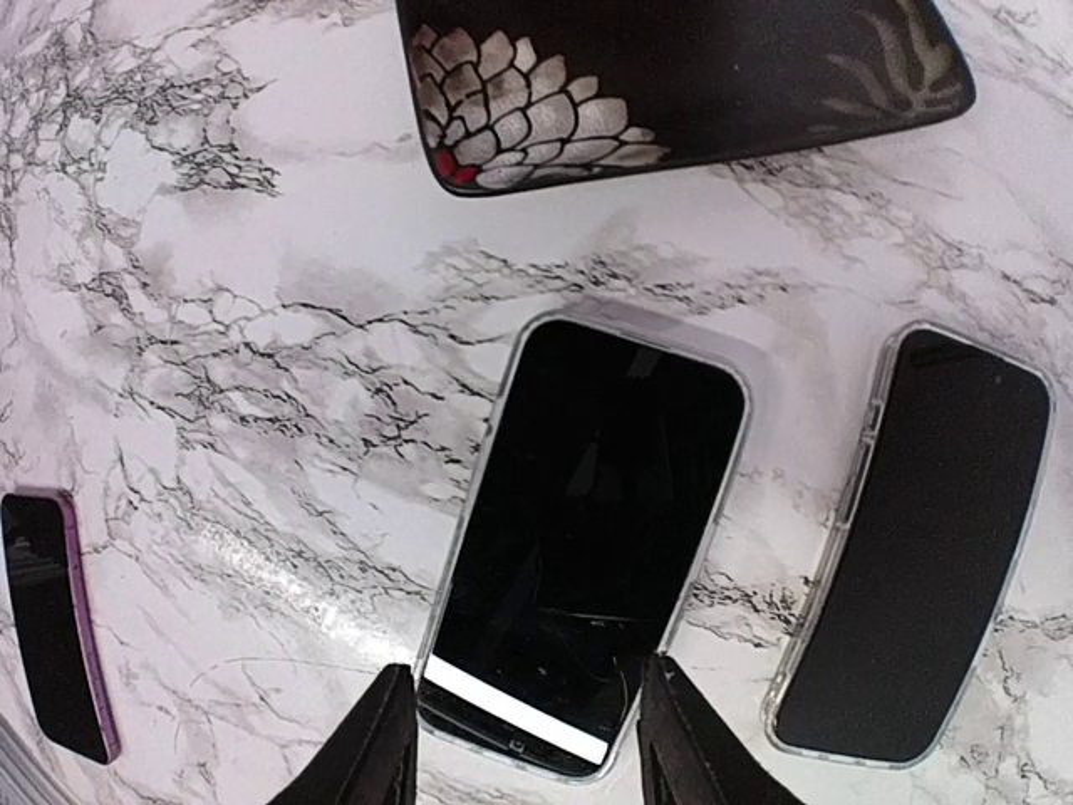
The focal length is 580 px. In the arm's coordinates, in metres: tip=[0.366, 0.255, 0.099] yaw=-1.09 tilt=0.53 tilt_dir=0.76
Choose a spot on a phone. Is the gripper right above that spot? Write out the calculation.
Phone: at (606, 468)
Spot straight below the gripper: (567, 582)
Offset right in the image ≈ 0.011 m
Offset up in the image ≈ 0.035 m
Image right, in the arm's axes = (cos(yaw), sin(yaw)) = (cos(-1.09), sin(-1.09)) = (0.462, -0.887)
Image up, in the arm's axes = (-sin(yaw), cos(yaw)) = (0.887, 0.462)
Move = offset right × image right + offset up × image up = 0.011 × (0.462, -0.887) + 0.035 × (0.887, 0.462) = (0.036, 0.006) m
Target = tip + move = (0.366, 0.255) + (0.036, 0.006) = (0.402, 0.261) m
Length of the move = √(0.036² + 0.006²) = 0.036 m
Lined up (within 0.02 m)? 0.036 ≥ 0.02, so no
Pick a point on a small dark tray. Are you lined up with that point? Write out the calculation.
Small dark tray: at (542, 93)
Spot straight below the gripper: (567, 582)
Offset right in the image ≈ -0.005 m
Offset up in the image ≈ 0.159 m
Image right, in the arm's axes = (cos(yaw), sin(yaw)) = (cos(-1.09), sin(-1.09)) = (0.462, -0.887)
Image up, in the arm's axes = (-sin(yaw), cos(yaw)) = (0.887, 0.462)
Move = offset right × image right + offset up × image up = -0.005 × (0.462, -0.887) + 0.159 × (0.887, 0.462) = (0.139, 0.078) m
Target = tip + move = (0.366, 0.255) + (0.139, 0.078) = (0.505, 0.333) m
Length of the move = √(0.139² + 0.078²) = 0.159 m
Lined up (within 0.02 m)? 0.159 ≥ 0.02, so no
